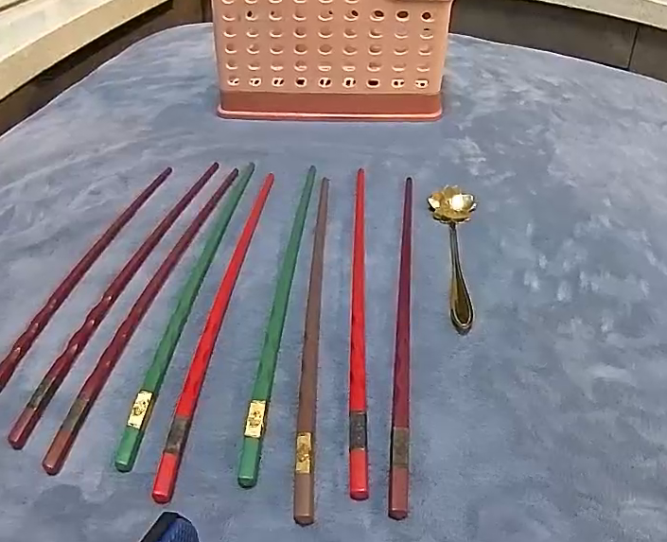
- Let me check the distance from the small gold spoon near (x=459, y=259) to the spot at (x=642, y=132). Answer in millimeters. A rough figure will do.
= 275
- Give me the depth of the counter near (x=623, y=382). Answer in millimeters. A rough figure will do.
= 258
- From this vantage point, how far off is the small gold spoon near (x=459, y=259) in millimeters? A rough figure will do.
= 331
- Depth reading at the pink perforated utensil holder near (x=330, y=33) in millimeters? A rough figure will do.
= 428
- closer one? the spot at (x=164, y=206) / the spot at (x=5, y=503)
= spot at (x=5, y=503)
